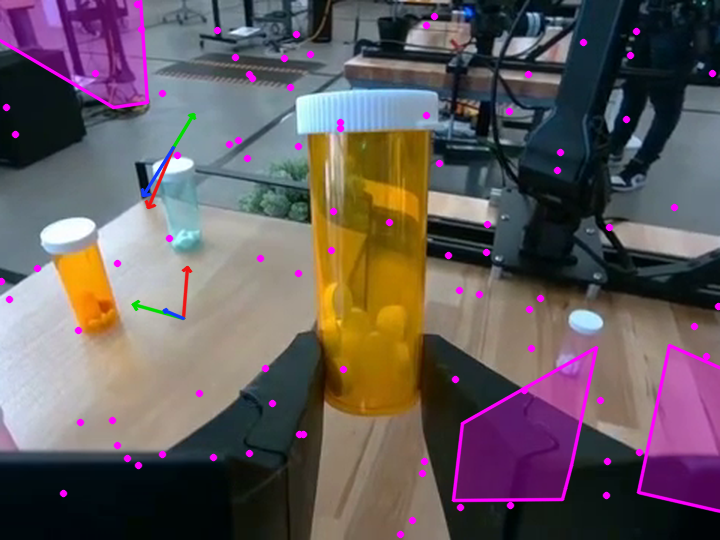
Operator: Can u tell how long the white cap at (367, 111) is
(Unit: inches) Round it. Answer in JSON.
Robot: {"value_in": 1}
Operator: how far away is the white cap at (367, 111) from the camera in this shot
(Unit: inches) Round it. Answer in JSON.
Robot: {"value_in": 3}
